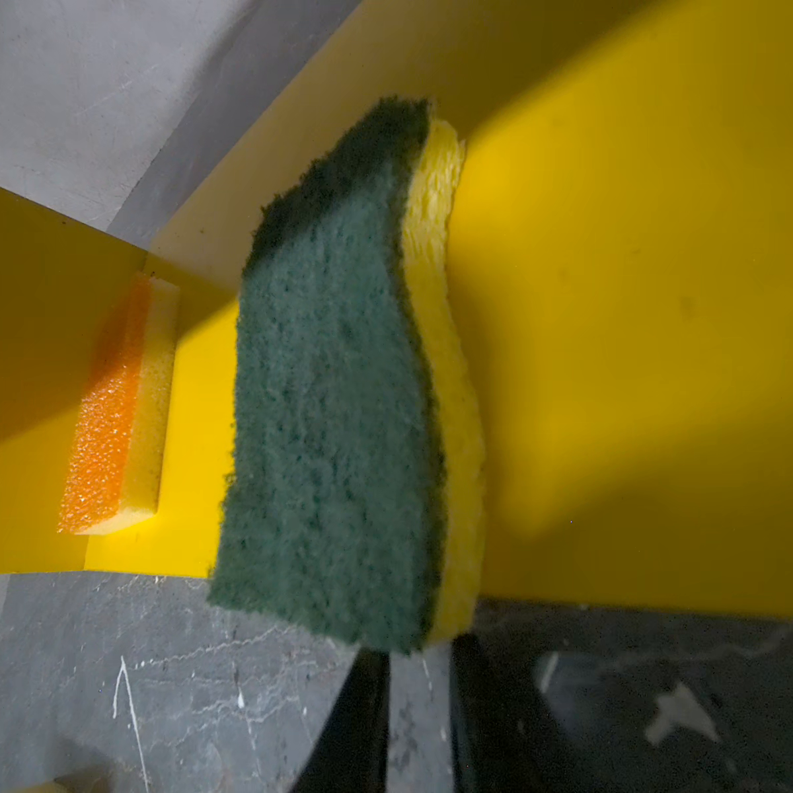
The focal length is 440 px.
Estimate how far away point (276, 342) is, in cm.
11.4
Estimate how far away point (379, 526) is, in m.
0.080
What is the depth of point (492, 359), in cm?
9.8
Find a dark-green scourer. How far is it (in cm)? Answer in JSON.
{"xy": [326, 384], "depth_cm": 9.7}
